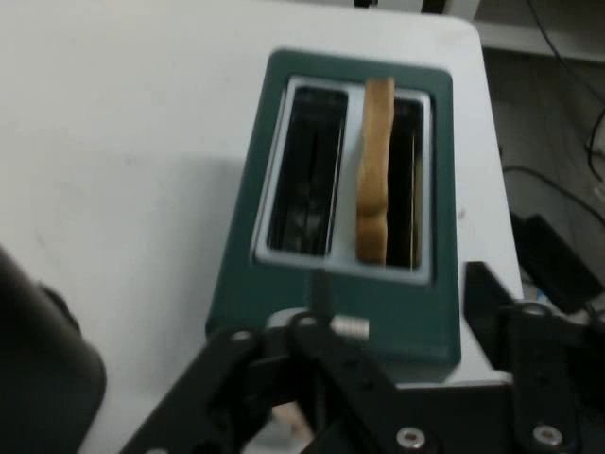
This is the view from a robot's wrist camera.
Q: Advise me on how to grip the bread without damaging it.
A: Pinch it gently by its sides.
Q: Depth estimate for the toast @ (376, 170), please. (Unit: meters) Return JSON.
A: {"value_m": 0.270}
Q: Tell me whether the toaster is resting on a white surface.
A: Yes, the toaster is resting on a white surface.
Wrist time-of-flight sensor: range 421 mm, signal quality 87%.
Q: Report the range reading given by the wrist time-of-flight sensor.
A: 421 mm
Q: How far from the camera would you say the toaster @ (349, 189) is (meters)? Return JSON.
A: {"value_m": 0.319}
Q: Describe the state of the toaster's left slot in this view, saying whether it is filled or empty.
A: The left slot looks empty.
